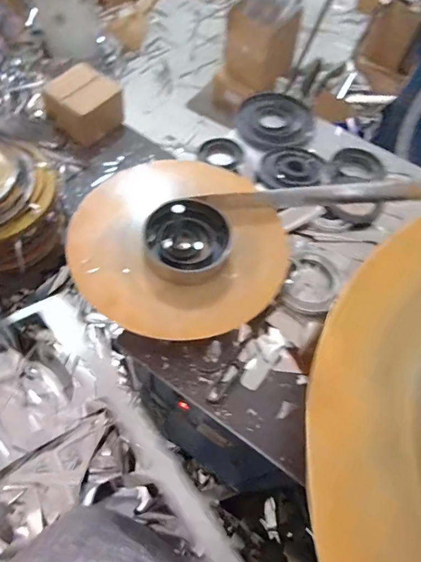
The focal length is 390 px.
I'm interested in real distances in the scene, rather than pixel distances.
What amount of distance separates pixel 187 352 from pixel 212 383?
0.227 ft

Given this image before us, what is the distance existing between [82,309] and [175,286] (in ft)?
2.956

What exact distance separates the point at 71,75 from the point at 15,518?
1.712 m

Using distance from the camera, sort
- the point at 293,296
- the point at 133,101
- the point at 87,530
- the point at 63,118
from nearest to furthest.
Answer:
the point at 87,530 < the point at 293,296 < the point at 63,118 < the point at 133,101

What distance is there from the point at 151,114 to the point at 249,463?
1.737m

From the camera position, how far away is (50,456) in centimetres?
118.5

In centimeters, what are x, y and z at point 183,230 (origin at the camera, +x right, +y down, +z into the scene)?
(-5.1, -8.8, 71.4)

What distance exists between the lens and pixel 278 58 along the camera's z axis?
192.8 centimetres

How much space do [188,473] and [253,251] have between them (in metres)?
0.834

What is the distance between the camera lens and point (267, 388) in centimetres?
65.4

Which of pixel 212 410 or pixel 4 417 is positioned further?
pixel 4 417

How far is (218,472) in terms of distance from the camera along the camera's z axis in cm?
121.2

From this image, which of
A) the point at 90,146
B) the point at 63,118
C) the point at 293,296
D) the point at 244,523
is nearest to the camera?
the point at 293,296

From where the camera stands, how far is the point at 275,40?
1857mm

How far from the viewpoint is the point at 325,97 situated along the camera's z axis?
1.946 meters

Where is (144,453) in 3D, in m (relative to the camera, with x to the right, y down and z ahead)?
(-0.216, 0.564, 1.214)

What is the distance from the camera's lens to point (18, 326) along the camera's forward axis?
1394 millimetres

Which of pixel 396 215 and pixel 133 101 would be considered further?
pixel 133 101

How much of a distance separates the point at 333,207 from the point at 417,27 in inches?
65.03

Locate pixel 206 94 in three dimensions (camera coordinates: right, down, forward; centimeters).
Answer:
(-2.9, -92.9, 206.4)

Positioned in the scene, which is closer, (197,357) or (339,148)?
(197,357)

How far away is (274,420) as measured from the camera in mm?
634

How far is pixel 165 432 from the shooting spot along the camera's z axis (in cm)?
124.5
